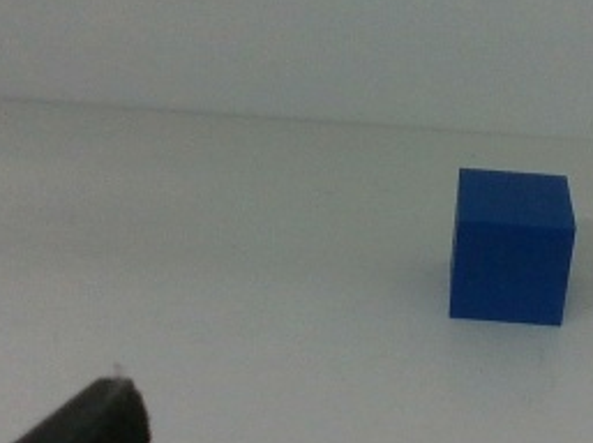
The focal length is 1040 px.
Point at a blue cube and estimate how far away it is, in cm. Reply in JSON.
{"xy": [513, 248], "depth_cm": 44.1}
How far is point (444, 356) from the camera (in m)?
0.443
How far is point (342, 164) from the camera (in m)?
0.597
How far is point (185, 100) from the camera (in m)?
0.654
